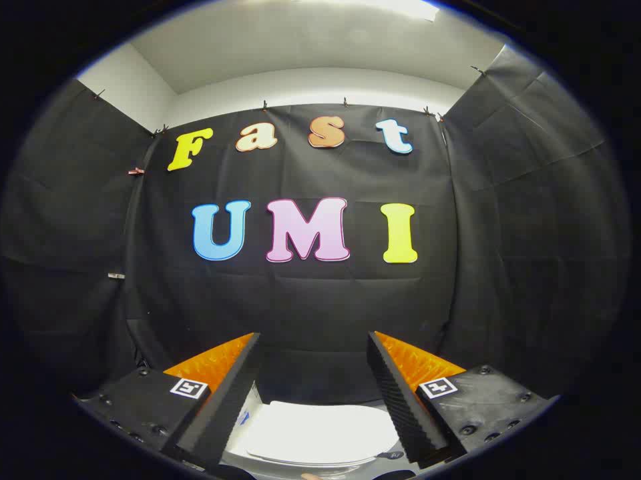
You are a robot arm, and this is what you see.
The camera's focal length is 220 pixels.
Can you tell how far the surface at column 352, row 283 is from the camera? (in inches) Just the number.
35.7
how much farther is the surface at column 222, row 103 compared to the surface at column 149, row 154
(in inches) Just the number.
6.8
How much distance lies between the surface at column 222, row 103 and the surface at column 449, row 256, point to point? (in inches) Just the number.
79.2
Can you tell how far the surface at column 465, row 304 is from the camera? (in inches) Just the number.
34.1
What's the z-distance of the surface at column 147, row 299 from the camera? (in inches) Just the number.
35.0
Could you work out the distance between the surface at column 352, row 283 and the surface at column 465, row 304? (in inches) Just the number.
23.5
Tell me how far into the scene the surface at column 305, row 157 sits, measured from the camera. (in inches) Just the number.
43.1
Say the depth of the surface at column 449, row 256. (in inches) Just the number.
38.2
